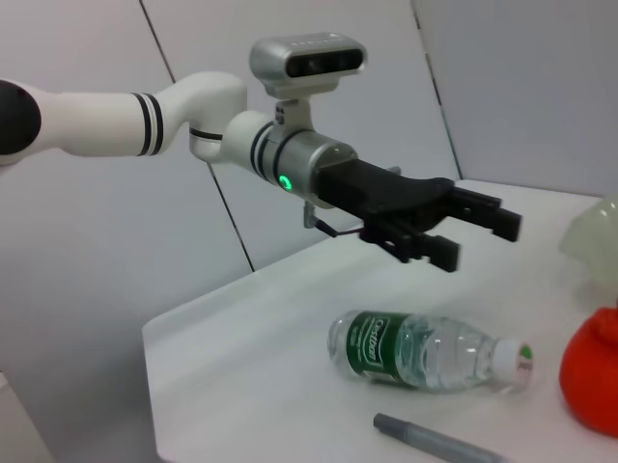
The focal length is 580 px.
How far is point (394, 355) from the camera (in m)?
0.48
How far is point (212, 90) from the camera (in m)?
0.56
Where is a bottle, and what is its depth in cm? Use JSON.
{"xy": [428, 352], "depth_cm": 46.6}
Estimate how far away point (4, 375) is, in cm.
86.5
